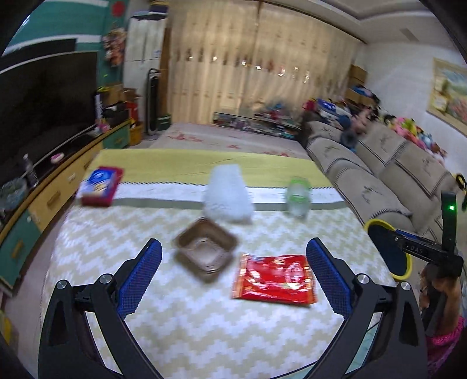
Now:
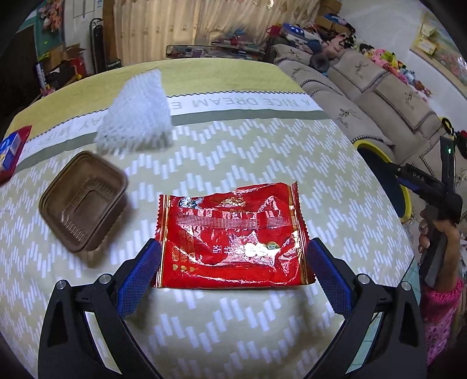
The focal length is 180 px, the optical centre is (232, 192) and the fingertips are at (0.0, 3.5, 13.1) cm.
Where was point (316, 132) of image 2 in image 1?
[336, 219]
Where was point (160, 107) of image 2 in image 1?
[246, 198]
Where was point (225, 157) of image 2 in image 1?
[282, 234]
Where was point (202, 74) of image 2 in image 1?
[264, 171]
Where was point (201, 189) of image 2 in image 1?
[270, 251]
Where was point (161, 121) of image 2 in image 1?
[248, 208]
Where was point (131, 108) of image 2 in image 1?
[225, 192]
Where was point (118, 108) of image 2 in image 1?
[214, 189]
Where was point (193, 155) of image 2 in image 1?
[265, 231]
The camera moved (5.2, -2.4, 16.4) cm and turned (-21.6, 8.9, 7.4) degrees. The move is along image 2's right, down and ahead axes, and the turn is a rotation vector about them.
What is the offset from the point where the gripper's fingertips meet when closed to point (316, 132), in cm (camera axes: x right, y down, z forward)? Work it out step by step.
Match in image 1: (336, 219)
Lens distortion: too large to triangulate
Depth ≈ 22.7 cm
Right of the camera ≈ 12.1 cm
Down from the camera ≈ -8.5 cm
Offset = (right, down, depth) - fingertips = (12.1, -8.5, 22.7) - (0.0, 3.5, 13.1) = (12.1, -12.0, 9.6) cm
Between the fingers? no
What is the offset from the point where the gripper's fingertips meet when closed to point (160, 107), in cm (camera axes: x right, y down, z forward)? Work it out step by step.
Match in image 1: (246, 198)
Lens distortion: too large to triangulate
Depth ≈ 16.1 cm
Right of the camera ≈ -7.5 cm
Down from the camera ≈ -8.8 cm
Offset = (right, down, depth) - fingertips = (-7.5, -8.8, 16.1) - (0.0, 3.5, 13.1) = (-7.5, -12.3, 3.0) cm
Between the fingers? no
